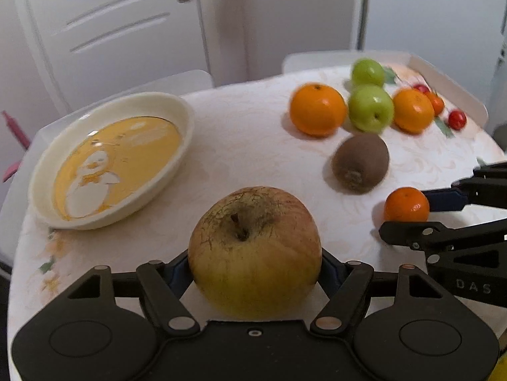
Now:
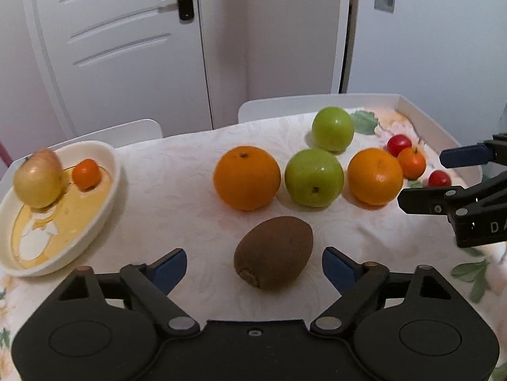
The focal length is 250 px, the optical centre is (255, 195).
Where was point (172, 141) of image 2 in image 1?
[224, 91]
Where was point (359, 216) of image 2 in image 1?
[406, 140]
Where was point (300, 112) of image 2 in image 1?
[333, 65]
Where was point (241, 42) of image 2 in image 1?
[239, 17]
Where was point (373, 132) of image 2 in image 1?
[393, 82]
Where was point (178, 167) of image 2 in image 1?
[240, 109]
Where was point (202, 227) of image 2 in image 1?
[286, 153]
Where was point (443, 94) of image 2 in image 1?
[441, 56]
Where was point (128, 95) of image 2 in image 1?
[128, 76]
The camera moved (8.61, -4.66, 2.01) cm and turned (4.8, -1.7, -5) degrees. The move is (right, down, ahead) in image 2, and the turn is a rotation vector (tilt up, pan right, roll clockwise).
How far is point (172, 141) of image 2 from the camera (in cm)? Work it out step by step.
Match in image 1: (224, 91)
Lens distortion: too large to triangulate
Depth by eye ≈ 30.5 cm
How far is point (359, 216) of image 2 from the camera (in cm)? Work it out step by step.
Match in image 1: (406, 140)
Lens distortion: too large to triangulate
Depth by eye ≈ 22.2 cm
